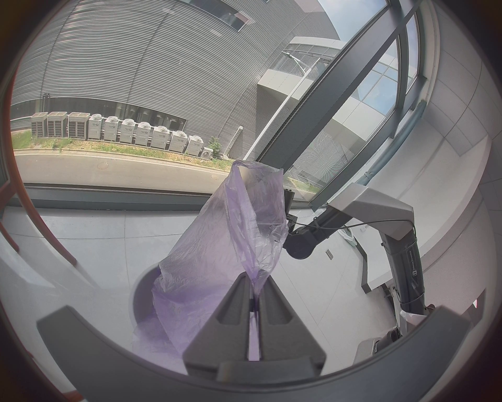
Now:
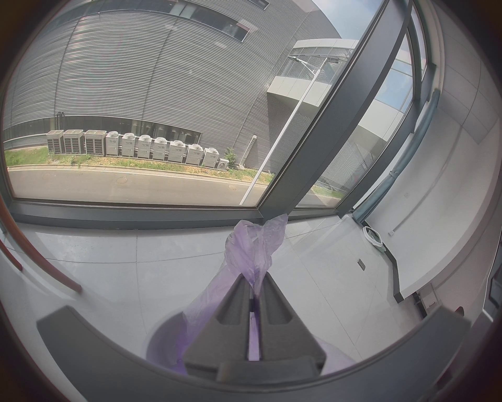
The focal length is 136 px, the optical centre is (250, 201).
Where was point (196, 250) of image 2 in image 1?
[175, 229]
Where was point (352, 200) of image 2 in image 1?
[327, 195]
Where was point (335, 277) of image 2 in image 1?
[300, 261]
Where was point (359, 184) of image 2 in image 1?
[333, 182]
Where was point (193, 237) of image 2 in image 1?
[173, 218]
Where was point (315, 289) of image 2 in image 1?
[280, 270]
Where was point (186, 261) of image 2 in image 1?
[167, 238]
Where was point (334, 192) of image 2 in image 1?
[311, 186]
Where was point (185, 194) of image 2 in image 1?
[168, 181]
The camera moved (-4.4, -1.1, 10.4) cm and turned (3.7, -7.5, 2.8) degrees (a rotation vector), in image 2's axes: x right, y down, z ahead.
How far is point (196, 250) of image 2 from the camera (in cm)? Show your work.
Same point in image 1: (175, 229)
Lens distortion: too large to triangulate
Depth by eye ≈ 50.0 cm
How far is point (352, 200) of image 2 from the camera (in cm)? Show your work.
Same point in image 1: (327, 195)
Lens distortion: too large to triangulate
Depth by eye ≈ 151.2 cm
